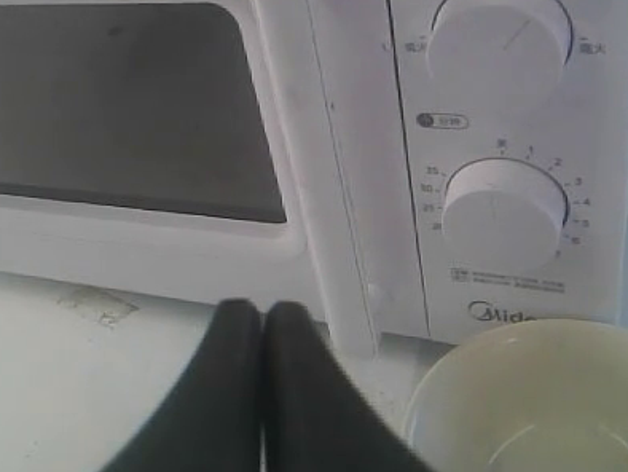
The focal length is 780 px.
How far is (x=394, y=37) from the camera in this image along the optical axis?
28.0 cm

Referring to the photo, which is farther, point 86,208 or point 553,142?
point 86,208

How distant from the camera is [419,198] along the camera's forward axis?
32.8 centimetres

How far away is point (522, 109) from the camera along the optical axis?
0.891 feet

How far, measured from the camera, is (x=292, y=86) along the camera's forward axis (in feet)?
0.901

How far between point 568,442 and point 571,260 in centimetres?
8.3

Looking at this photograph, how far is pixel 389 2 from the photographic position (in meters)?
0.273

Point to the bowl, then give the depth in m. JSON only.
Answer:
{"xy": [582, 437], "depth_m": 0.357}

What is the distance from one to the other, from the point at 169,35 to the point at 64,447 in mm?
215

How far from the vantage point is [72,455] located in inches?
15.61

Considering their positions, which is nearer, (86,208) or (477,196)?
(477,196)

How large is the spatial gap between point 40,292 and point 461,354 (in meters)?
0.276

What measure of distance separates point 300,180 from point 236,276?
0.116 meters

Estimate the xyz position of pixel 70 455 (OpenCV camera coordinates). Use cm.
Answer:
(-12.0, 10.8, 39.7)

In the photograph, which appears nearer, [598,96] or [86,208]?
[598,96]

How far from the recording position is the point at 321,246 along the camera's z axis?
32.9 centimetres

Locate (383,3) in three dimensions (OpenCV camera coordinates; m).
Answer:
(0.025, -0.082, 0.273)

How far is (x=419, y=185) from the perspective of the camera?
0.323 metres
